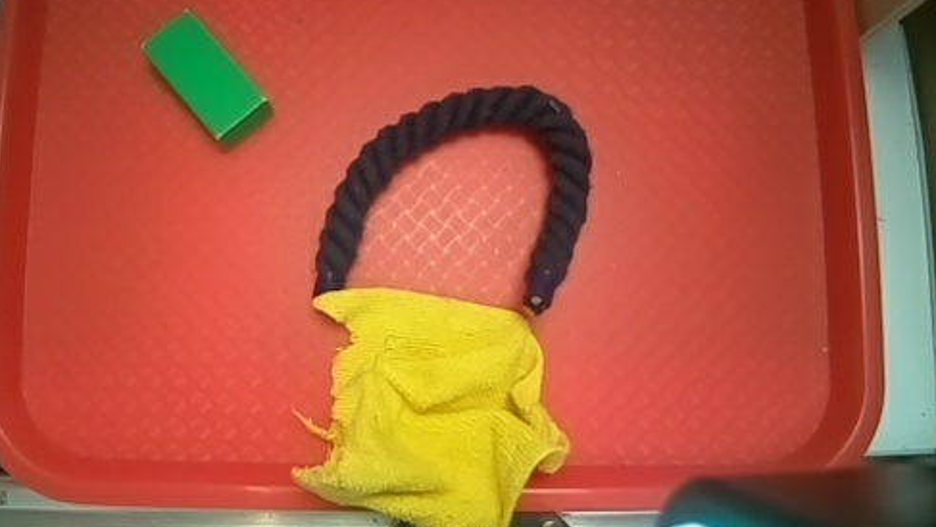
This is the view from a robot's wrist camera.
What's the distance from my viewpoint to the green block in mm? Answer in a sentence.

It's 276 millimeters away.

Please work out how wide the green block is. [mm] Tell me briefly.

30 millimeters

